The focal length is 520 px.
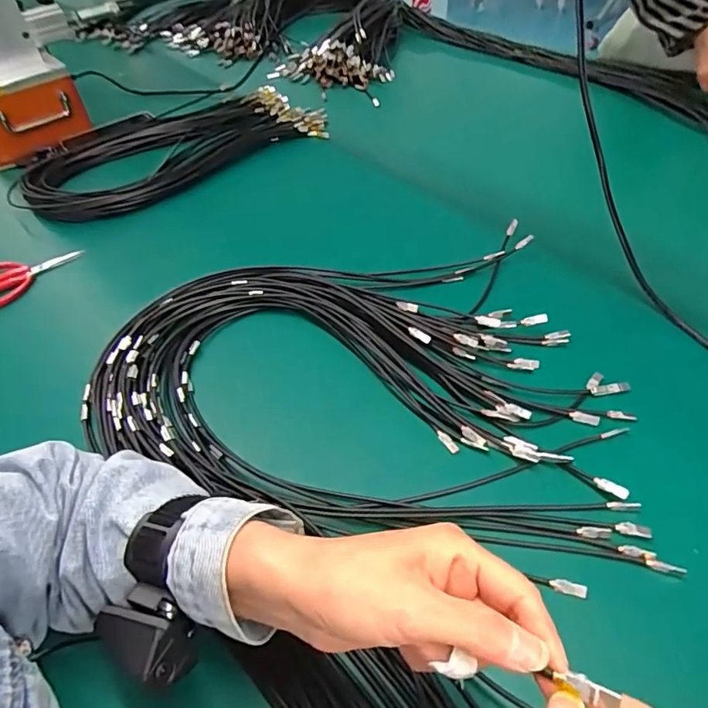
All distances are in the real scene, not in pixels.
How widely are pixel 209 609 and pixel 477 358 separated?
1.115 ft

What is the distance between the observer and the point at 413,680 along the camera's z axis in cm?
33.1

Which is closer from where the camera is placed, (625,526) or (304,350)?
(625,526)

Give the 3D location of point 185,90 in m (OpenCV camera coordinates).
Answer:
(-0.333, -0.523, 1.029)

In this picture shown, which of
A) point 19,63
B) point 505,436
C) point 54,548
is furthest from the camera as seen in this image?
point 19,63

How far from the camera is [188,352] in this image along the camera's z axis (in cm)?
55.2

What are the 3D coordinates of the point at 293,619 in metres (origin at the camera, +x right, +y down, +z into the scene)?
(-0.029, 0.126, 0.245)

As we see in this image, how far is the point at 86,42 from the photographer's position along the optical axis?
1275 millimetres

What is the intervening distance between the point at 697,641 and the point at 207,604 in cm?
31.6

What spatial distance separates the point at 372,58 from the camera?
107.0cm

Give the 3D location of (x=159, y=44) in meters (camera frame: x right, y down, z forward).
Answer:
(-0.465, -0.740, 1.241)

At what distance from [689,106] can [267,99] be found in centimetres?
71.4

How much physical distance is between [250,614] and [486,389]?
298 mm

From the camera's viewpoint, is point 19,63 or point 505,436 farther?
point 19,63

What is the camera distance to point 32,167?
33.16 inches

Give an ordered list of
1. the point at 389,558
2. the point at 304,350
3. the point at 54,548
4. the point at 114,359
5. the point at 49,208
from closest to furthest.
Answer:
the point at 389,558
the point at 54,548
the point at 114,359
the point at 304,350
the point at 49,208

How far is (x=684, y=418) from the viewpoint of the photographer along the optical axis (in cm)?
45.2

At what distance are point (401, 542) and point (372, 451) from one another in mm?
416

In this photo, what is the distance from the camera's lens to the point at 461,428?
18.03 inches

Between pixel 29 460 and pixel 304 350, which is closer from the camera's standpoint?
pixel 29 460

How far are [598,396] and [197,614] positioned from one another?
0.380 m

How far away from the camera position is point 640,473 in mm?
423

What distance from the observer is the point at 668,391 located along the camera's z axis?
0.470 m
